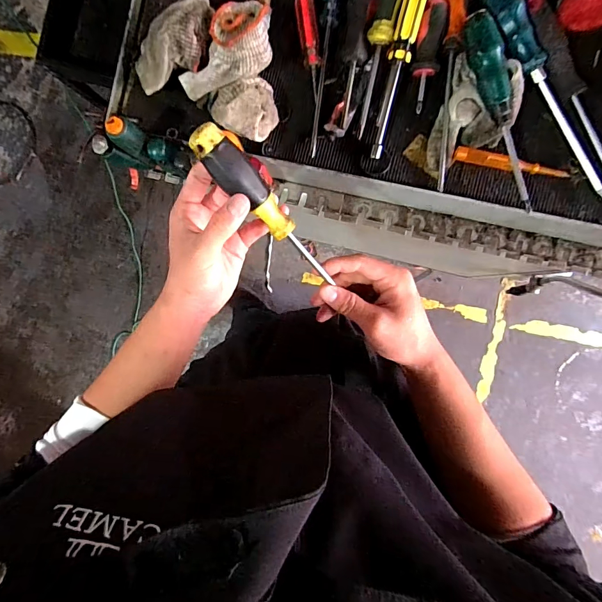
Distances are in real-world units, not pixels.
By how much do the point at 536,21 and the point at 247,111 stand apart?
0.302m

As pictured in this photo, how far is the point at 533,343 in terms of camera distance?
54.80 inches

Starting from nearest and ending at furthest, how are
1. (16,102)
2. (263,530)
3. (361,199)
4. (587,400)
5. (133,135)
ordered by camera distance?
(263,530), (133,135), (361,199), (587,400), (16,102)

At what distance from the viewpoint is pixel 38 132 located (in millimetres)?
1519

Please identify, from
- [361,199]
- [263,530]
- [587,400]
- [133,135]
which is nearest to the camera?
[263,530]

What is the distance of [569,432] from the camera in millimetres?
1386

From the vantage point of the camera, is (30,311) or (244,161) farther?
(30,311)

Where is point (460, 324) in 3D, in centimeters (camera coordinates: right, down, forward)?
(55.3, 7.9, 138.2)

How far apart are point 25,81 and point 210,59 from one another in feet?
5.626

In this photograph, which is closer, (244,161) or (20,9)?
(244,161)

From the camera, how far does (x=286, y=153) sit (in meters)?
0.442

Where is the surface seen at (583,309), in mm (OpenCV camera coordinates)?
(942, 28, 1358)

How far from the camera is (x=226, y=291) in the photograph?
1.188 ft

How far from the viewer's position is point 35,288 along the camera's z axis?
5.086ft

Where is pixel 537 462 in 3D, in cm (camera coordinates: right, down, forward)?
(81.5, 56.1, 139.9)

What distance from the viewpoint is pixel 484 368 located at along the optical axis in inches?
54.92

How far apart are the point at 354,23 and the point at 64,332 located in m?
1.591

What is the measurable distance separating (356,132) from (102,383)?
377mm

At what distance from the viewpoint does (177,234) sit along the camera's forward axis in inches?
12.82

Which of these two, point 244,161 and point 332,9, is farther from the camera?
point 332,9

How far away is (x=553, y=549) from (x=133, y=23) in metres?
0.706

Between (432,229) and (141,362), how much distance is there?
0.376 metres

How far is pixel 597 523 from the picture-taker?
139.3cm
